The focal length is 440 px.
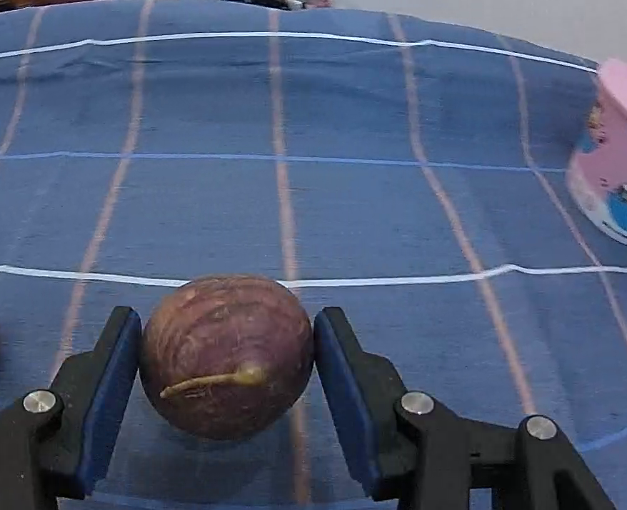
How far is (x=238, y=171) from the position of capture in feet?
0.769

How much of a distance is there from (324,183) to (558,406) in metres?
0.162

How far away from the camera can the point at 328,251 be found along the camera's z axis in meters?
0.201

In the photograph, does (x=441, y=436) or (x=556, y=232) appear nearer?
(x=441, y=436)

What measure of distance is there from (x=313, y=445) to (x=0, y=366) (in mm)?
120

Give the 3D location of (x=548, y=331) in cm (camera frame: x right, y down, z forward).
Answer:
(10.9, 3.7, 17.9)

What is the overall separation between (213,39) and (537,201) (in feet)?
0.760

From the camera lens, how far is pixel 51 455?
61 millimetres

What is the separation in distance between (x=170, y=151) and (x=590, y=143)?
0.872ft

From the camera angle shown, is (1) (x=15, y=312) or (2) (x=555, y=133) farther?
(2) (x=555, y=133)

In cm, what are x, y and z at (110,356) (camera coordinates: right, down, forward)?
(-4.4, 2.4, 8.9)

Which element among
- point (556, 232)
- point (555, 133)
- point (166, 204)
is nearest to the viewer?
point (166, 204)

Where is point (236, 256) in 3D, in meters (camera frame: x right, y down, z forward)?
(-0.034, 0.001, 0.192)

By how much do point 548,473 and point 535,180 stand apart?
0.810 feet

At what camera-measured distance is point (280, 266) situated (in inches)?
7.53

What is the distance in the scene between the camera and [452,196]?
0.794ft

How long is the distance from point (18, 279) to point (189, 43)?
0.598 ft

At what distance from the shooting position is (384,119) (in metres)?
0.270

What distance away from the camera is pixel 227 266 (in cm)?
18.7

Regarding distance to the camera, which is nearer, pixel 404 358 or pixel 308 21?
pixel 404 358

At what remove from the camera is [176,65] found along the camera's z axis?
0.826 feet

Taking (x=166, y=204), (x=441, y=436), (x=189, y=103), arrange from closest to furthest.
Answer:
(x=441, y=436), (x=166, y=204), (x=189, y=103)

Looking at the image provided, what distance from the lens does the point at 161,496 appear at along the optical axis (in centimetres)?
11.8
